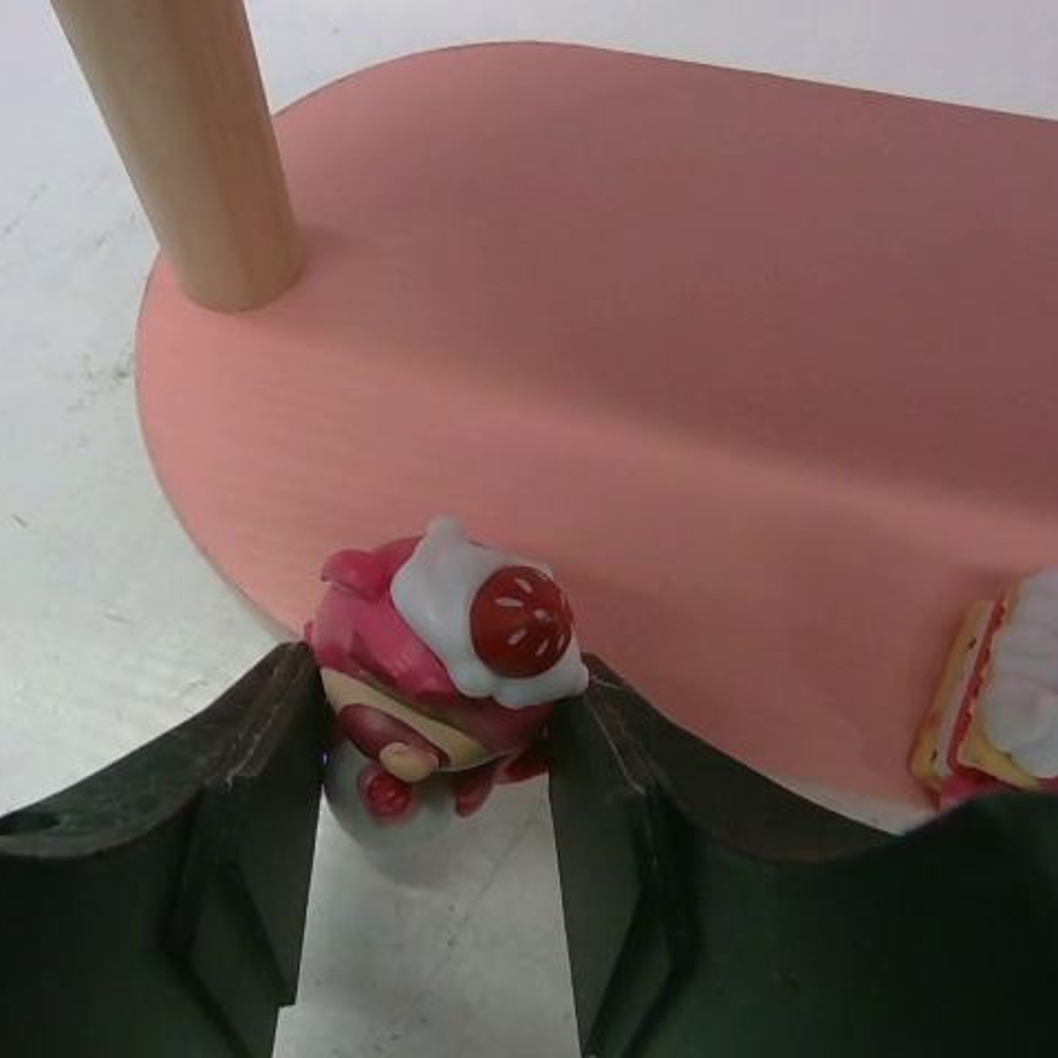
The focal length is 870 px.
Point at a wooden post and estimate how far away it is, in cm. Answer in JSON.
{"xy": [170, 65], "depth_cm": 14.0}
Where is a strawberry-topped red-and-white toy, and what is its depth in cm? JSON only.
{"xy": [444, 644], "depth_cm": 10.4}
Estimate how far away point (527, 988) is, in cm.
16.7
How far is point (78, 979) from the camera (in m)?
0.06
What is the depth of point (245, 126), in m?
0.16
